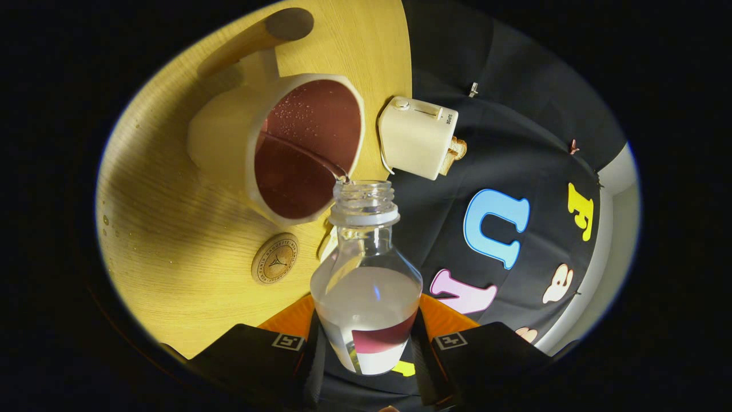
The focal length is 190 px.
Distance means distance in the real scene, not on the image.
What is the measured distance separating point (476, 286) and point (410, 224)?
1.248 ft

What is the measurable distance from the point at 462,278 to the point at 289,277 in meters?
0.591

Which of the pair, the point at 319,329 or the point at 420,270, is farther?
the point at 420,270

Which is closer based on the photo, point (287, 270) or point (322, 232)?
point (287, 270)

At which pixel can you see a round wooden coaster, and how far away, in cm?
[275, 258], 22.1 cm

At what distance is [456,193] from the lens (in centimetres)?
66.4

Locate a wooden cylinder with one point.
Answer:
(258, 38)

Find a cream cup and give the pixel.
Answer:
(228, 137)

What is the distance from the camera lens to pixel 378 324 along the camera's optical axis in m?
0.076

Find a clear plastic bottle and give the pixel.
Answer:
[366, 286]

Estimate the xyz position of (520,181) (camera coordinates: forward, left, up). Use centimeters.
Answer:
(62.9, -66.6, 16.4)

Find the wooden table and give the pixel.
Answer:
(171, 240)

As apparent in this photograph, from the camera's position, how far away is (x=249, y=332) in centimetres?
5.8

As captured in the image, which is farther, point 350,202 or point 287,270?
point 287,270

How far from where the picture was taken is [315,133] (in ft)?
0.366

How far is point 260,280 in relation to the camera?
0.200m

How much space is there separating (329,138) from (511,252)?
0.790 m

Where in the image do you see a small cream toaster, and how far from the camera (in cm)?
(417, 137), 34.2 cm

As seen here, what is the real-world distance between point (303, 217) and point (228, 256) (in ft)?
0.440

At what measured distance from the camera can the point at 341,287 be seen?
0.081m

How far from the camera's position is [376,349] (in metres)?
0.083

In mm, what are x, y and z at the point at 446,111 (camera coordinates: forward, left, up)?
(316, -159, 247)

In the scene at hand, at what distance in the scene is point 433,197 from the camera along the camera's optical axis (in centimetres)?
67.3
